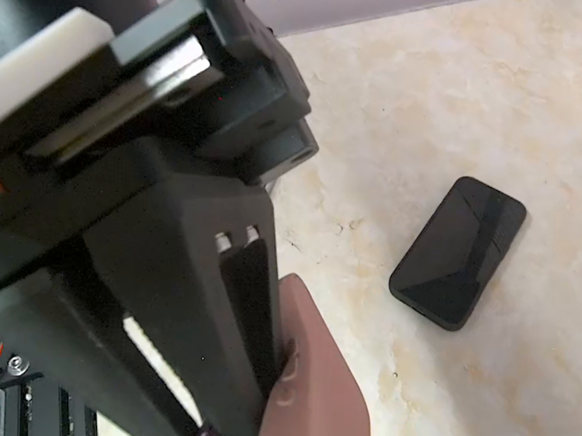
| depth to the black phone seen at column 447, row 267 | 466 mm |
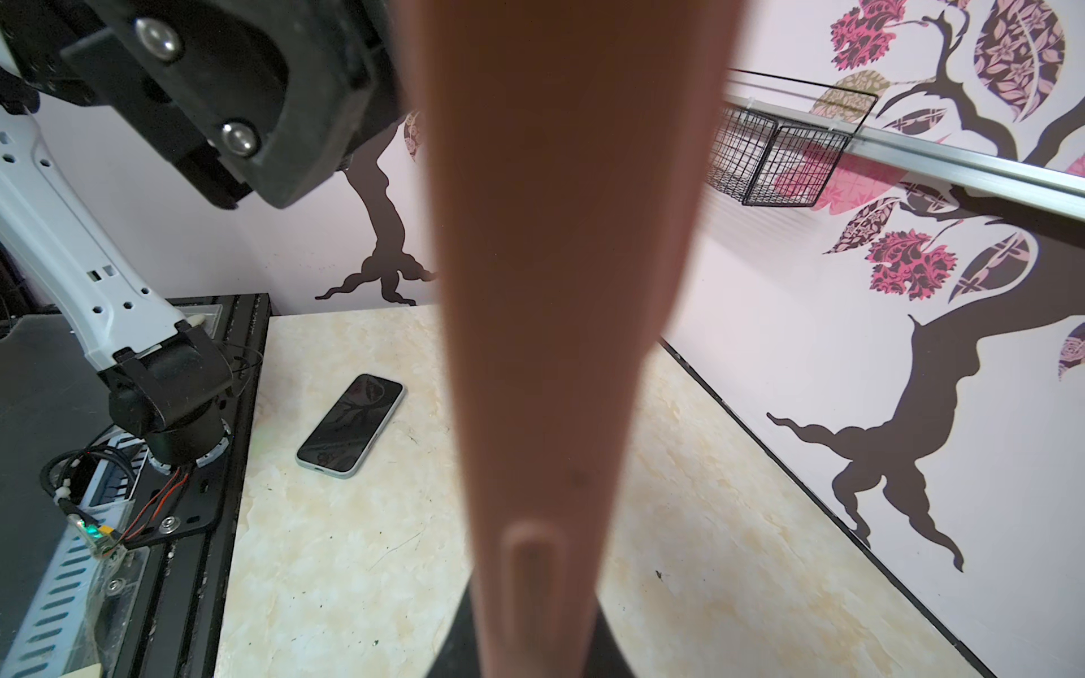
| depth to the black phone seen at column 337, row 446 | 464 mm |
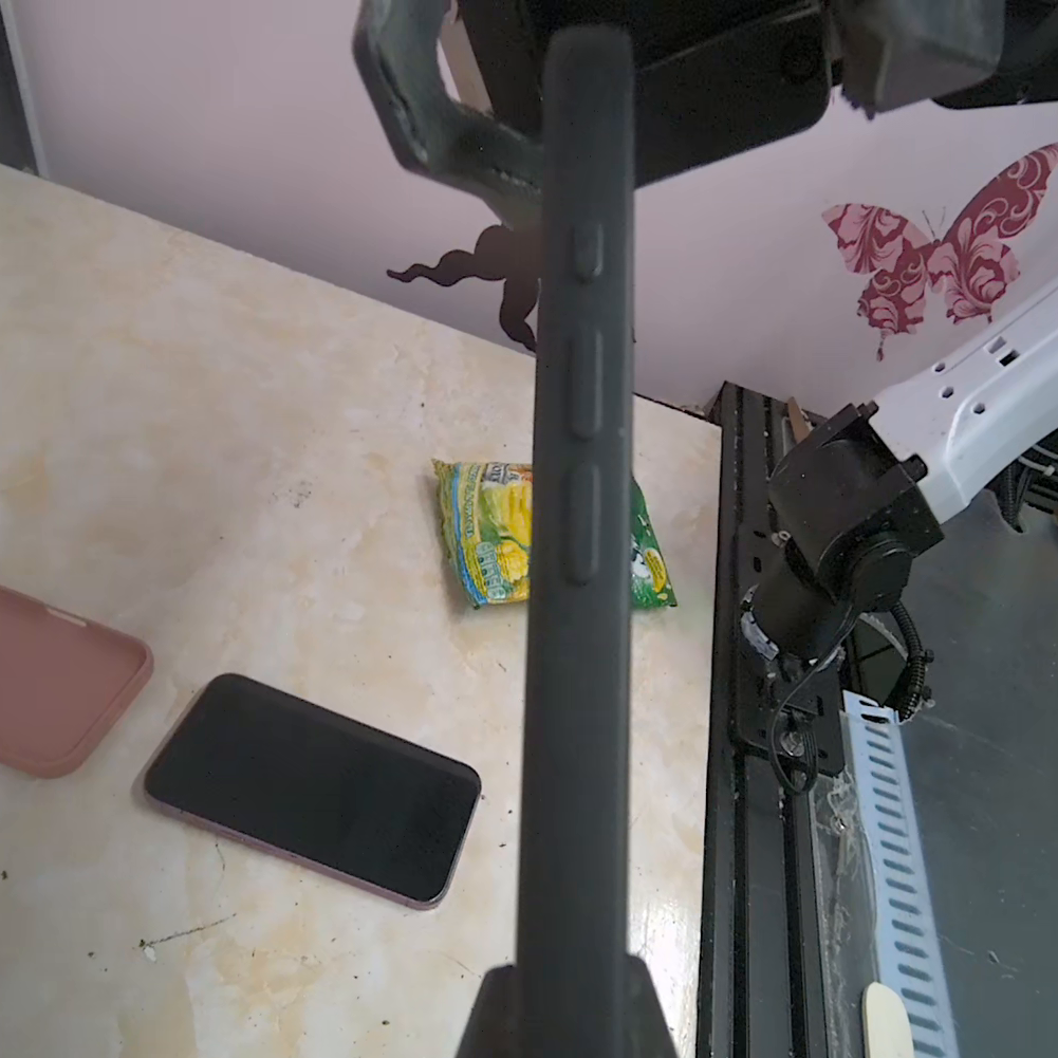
| depth to the black phone seen at column 272, row 773 | 337 mm |
